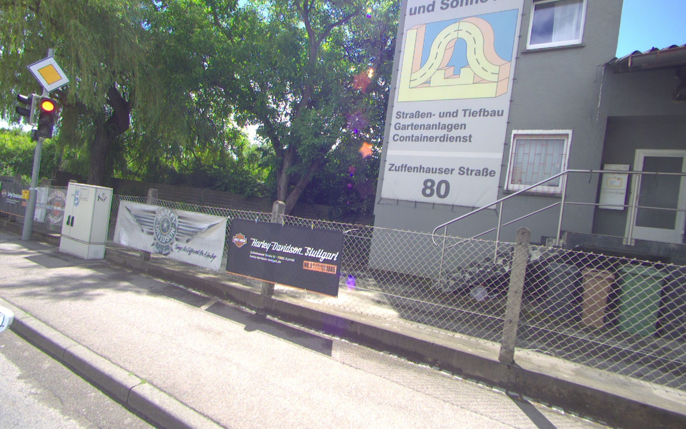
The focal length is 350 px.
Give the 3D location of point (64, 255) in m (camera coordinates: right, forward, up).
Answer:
(-5.44, 6.85, -0.59)

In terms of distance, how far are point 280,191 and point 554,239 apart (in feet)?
40.3

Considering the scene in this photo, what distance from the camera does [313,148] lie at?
594 inches

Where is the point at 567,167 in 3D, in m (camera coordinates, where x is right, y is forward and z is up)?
(4.91, 7.75, 1.20)

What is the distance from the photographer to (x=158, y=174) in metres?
20.2

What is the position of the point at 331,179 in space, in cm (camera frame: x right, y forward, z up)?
(-70, 1836, 223)

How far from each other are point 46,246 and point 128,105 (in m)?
13.0

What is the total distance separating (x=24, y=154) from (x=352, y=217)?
3022 centimetres

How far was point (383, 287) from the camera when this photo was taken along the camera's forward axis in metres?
7.30

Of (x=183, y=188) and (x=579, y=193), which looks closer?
(x=579, y=193)

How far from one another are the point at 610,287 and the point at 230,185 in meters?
16.8

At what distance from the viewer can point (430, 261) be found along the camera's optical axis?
29.7 feet

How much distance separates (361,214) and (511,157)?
914 centimetres

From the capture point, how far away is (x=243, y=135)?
22.7 metres

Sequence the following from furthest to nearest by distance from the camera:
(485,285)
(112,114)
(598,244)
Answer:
1. (112,114)
2. (485,285)
3. (598,244)

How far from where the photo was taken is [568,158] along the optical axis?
7.75 metres

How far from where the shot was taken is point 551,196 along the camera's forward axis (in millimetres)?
7822

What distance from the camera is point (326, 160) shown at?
16598mm

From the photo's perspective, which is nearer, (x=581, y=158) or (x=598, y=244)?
(x=598, y=244)

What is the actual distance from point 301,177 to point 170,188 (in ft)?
27.1

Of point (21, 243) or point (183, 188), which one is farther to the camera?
point (183, 188)

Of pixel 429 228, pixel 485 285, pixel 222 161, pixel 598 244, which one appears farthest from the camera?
pixel 222 161

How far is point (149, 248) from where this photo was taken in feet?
20.7
